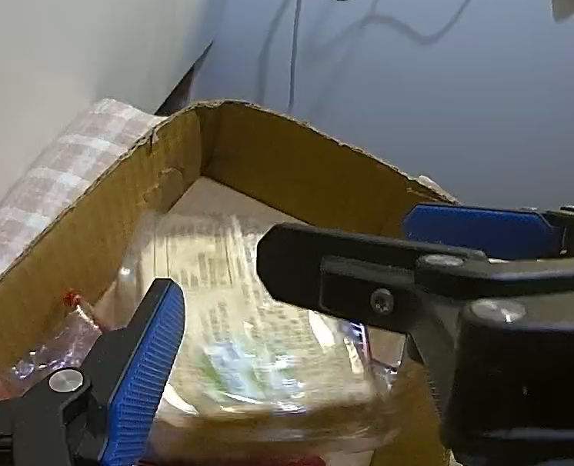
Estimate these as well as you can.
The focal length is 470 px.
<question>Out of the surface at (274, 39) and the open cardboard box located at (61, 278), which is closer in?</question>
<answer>The open cardboard box located at (61, 278) is nearer the lens.</answer>
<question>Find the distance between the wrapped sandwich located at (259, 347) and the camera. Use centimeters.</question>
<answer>17 cm, roughly.</answer>
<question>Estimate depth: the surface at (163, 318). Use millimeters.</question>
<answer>105 mm.</answer>
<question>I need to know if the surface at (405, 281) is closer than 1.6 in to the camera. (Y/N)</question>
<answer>N</answer>
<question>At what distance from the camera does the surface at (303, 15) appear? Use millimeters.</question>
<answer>It's 657 mm away.</answer>
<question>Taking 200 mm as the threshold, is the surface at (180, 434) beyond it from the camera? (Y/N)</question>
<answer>N</answer>
